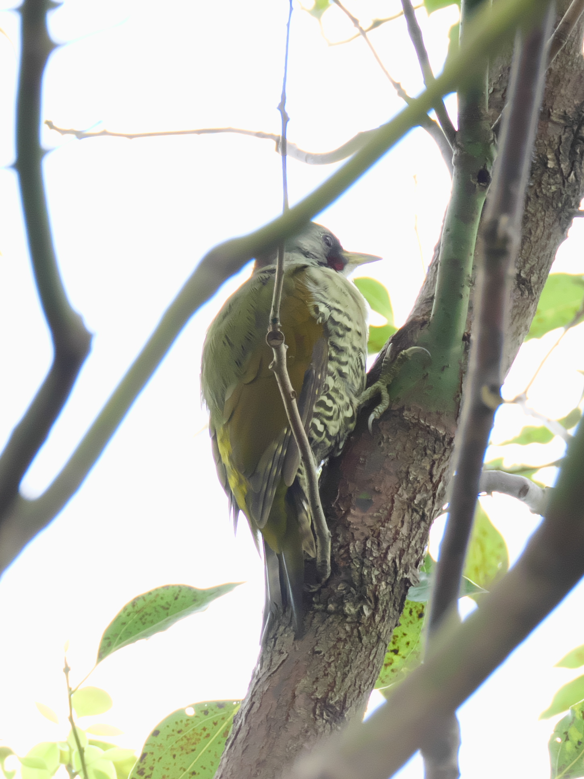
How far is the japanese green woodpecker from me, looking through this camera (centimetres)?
It's roughly 69.3 cm from the lens.
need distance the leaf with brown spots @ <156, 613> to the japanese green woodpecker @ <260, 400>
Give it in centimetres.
Close to 15.1 cm.
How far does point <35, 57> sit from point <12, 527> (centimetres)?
About 14.3 cm.
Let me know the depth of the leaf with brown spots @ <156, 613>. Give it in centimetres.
Close to 61.9 cm.
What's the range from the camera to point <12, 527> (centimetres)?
Its depth is about 32.5 cm.
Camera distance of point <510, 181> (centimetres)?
Roughly 34.1 cm.
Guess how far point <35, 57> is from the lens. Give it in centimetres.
Roughly 33.6 cm from the viewpoint.
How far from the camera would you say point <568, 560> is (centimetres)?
29.8 cm.
